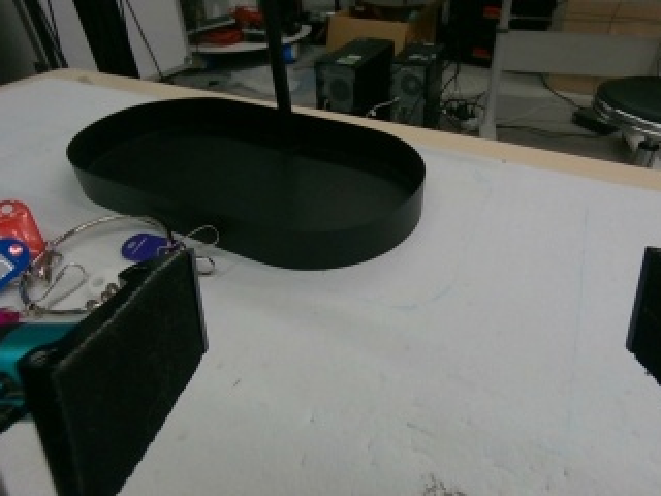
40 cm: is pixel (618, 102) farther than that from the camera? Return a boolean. true
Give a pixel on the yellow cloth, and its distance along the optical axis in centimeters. This image doesn't seem to have a yellow cloth in it.
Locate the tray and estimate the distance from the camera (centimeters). (343, 242), 27.1 cm
